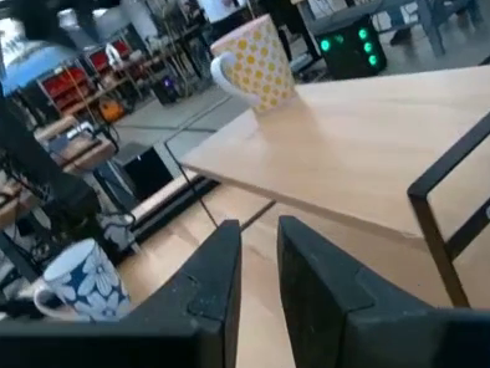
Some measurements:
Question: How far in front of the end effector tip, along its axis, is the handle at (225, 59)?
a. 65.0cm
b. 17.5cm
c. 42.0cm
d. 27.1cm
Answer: c

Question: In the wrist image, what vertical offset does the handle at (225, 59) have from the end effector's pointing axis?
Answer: 1.1cm up

